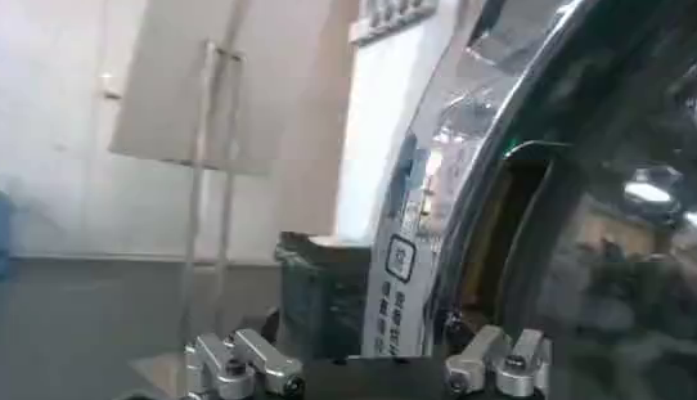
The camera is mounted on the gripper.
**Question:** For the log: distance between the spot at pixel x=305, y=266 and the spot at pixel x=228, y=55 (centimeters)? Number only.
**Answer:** 75.5

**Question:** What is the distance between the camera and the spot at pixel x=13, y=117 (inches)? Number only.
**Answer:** 112.9

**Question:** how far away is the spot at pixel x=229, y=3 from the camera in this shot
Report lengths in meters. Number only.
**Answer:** 1.293

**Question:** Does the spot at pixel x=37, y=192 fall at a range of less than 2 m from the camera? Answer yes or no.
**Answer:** no

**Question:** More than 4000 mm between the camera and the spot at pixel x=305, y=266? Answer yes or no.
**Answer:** no

